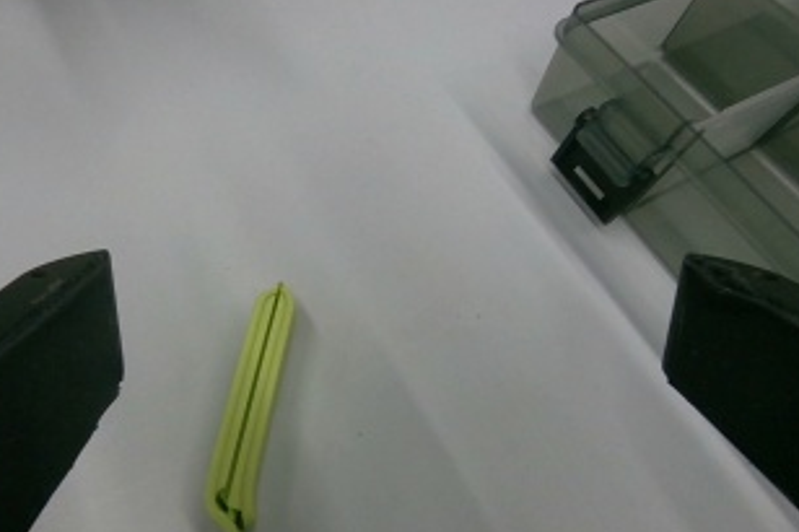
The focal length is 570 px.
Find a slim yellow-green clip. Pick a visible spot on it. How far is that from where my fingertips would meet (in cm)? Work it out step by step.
Where the fingertips would meet: at (388, 268), depth ≈ 11.2 cm
Slim yellow-green clip: at (252, 416), depth ≈ 12.9 cm
Ahead = object depth - fingertip depth = 12.9 - 11.2 = 1.7 cm
Right of the fingertips ≈ -3.0 cm
Down from the fingertips ≈ 3.5 cm
Straight-line distance = √(ahead² + right² + down²) = √(1.7² + (-3.0)² + 3.5²) = 4.9 cm
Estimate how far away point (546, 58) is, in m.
0.21
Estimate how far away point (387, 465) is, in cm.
13.7
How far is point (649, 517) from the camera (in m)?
0.13
